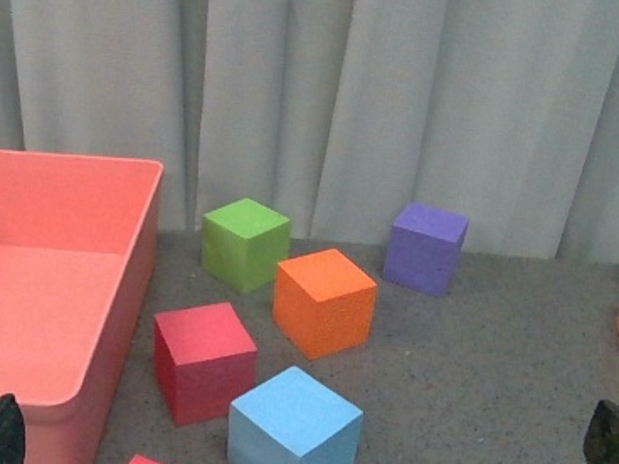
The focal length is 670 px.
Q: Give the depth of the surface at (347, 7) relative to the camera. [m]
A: 0.644
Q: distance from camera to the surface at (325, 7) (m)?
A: 0.644
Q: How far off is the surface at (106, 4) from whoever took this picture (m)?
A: 0.617
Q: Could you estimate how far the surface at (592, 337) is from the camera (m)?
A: 0.634
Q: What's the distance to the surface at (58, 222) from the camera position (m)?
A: 0.636
